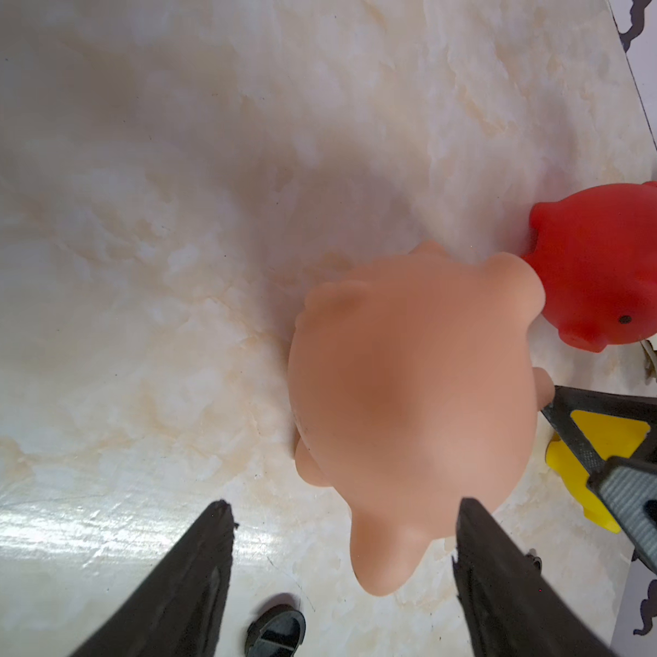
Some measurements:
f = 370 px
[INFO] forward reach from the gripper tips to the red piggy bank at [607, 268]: 17.3 centimetres
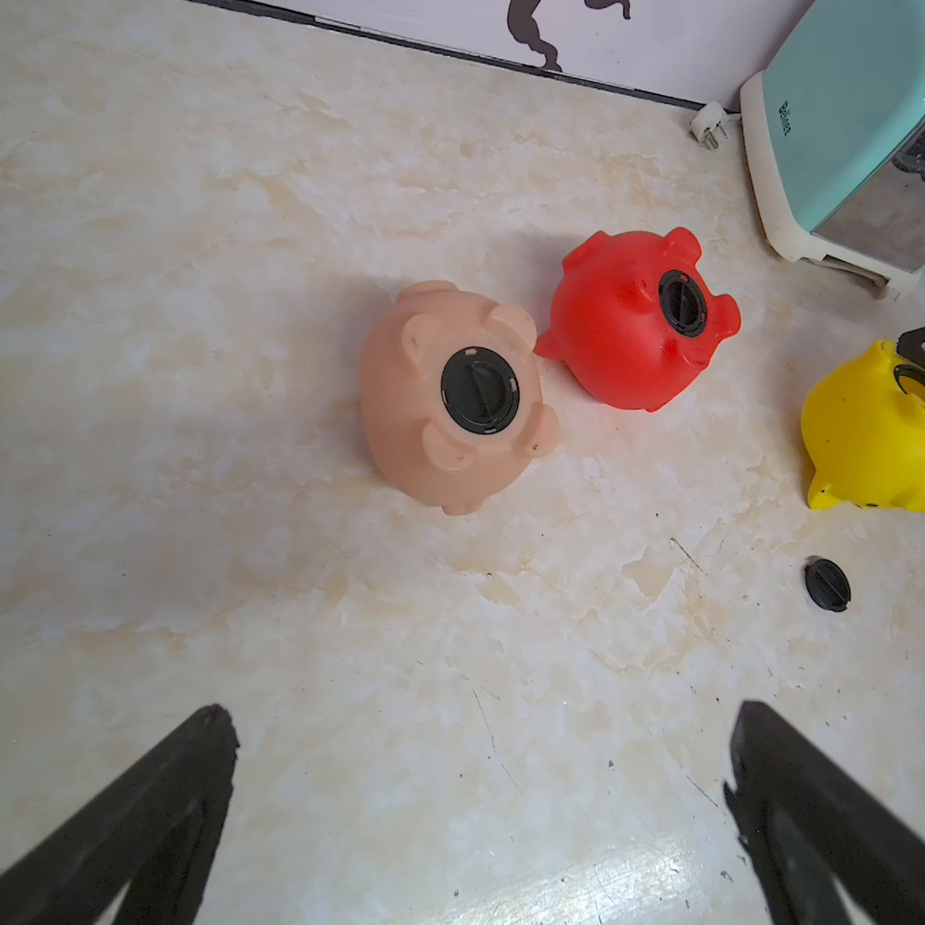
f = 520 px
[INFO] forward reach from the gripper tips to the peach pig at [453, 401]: 17.7 centimetres
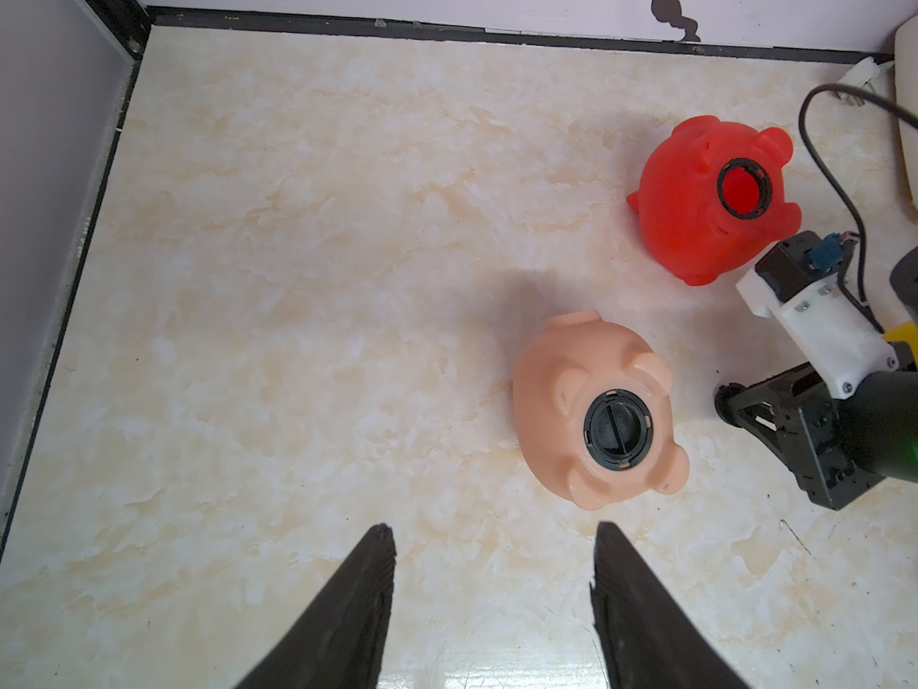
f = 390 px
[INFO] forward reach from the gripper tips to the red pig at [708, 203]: 22.7 centimetres
